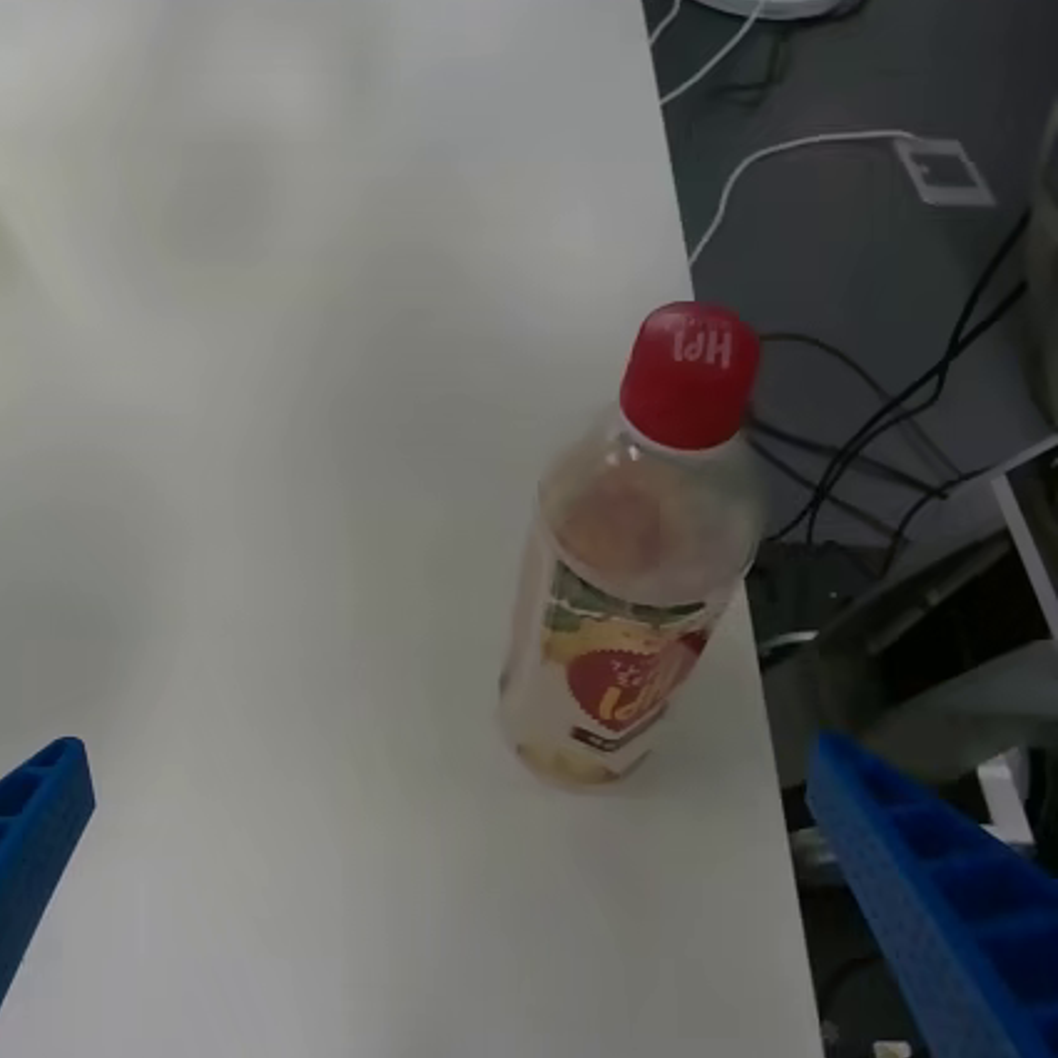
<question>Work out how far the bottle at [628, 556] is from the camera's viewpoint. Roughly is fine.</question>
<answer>10 inches</answer>
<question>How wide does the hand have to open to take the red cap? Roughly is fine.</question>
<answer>1 inch</answer>
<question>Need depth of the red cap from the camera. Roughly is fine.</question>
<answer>9 inches</answer>
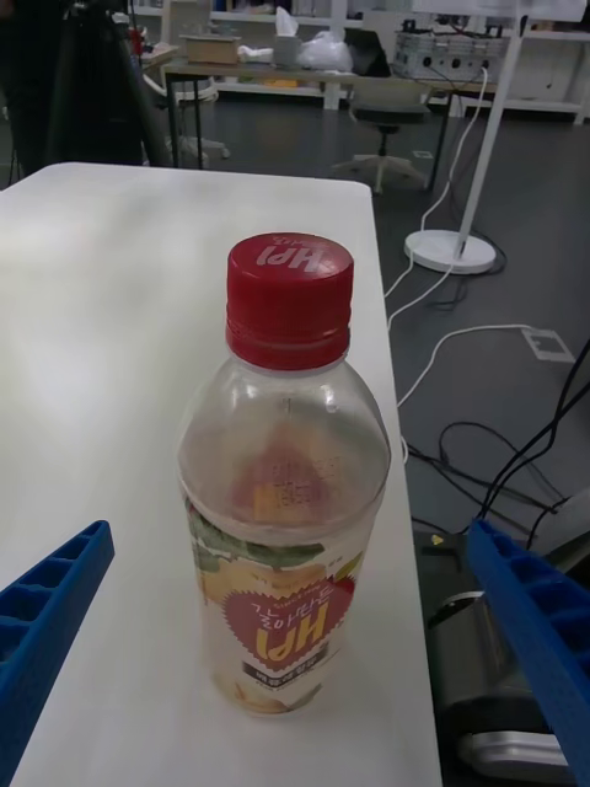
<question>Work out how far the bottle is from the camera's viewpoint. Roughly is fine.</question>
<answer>5 inches</answer>
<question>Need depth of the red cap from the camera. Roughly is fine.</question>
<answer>4 inches</answer>
